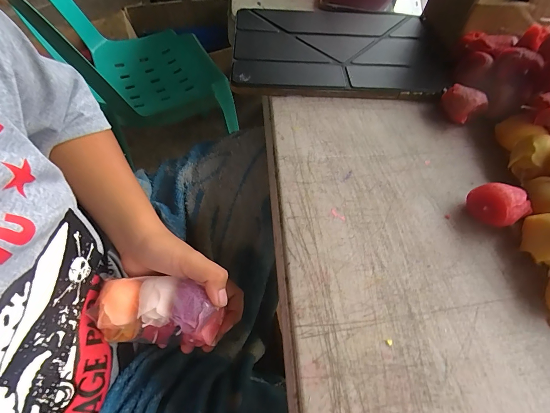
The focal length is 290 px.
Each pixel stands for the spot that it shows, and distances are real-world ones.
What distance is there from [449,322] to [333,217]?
4.56 inches

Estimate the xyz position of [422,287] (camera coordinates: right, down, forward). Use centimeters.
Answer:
(11.5, 6.3, 22.9)

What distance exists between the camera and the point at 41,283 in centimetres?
20.0

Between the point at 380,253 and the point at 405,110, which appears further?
the point at 405,110

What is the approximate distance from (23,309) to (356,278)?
22.9cm

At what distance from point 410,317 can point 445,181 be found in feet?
0.482

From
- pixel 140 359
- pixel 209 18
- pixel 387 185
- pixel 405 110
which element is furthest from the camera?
pixel 209 18

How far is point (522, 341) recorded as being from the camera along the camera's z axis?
0.698ft

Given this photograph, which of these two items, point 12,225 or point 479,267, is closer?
point 12,225

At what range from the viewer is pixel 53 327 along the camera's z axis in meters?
0.220

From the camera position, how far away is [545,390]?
0.646 ft

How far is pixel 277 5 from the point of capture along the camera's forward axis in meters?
0.433

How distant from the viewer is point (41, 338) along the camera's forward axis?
209 mm

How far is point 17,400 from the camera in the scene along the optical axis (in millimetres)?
185

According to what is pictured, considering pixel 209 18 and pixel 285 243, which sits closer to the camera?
pixel 285 243

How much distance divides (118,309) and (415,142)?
33.6 centimetres

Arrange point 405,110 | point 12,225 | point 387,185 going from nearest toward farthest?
point 12,225
point 387,185
point 405,110

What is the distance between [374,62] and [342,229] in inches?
9.75

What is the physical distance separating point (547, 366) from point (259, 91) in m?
0.347

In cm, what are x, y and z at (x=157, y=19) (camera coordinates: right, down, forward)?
(-57.9, -91.8, 144.3)

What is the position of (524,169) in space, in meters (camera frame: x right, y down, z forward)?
(0.243, -0.036, 0.286)

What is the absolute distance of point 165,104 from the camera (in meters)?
0.826

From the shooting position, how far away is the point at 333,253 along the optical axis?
9.49 inches
